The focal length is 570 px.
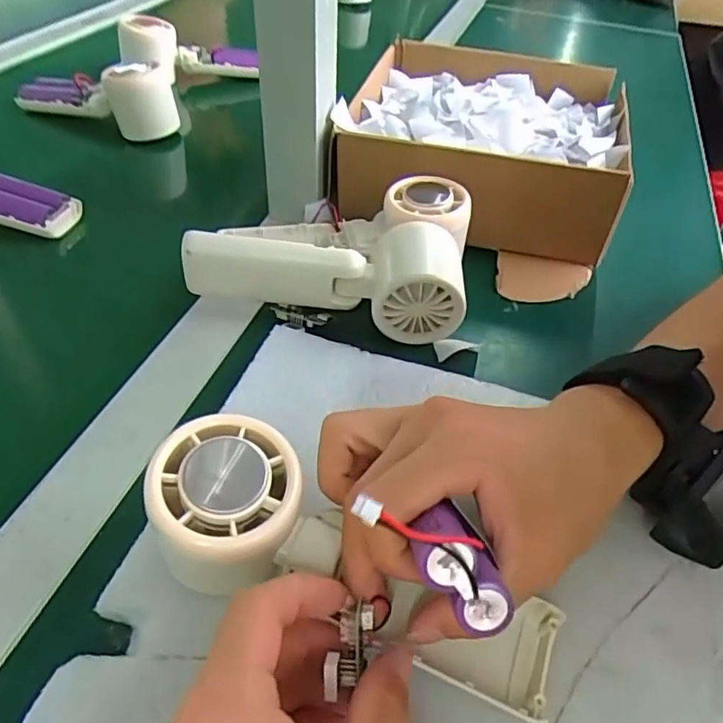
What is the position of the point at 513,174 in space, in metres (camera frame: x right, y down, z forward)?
(0.100, -0.123, 0.380)

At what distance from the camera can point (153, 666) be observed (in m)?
0.210

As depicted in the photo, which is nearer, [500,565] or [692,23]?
[500,565]

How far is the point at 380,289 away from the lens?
331 millimetres

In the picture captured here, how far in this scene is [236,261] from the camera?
33.2cm

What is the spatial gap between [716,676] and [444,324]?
0.207 meters

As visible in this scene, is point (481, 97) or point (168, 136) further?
point (168, 136)

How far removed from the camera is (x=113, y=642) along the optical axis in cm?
22.5

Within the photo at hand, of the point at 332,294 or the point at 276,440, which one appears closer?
the point at 276,440

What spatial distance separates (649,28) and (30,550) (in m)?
1.068

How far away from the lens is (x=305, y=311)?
355 mm

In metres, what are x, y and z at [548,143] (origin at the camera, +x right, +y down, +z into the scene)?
(0.138, -0.160, 0.424)

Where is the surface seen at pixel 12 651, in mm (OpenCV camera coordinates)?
(-137, 114, 222)

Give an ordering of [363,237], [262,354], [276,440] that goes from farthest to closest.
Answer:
[363,237]
[262,354]
[276,440]

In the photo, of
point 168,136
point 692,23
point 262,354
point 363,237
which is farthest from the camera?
point 692,23

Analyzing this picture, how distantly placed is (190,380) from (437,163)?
0.706 ft

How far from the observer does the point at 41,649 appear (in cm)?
22.2

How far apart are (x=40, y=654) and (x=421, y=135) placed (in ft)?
1.217

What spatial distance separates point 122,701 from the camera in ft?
0.657

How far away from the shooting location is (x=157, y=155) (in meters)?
0.549

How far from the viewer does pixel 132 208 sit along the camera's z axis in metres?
0.554

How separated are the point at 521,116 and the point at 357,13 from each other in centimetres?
57.1

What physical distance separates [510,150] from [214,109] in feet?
1.290
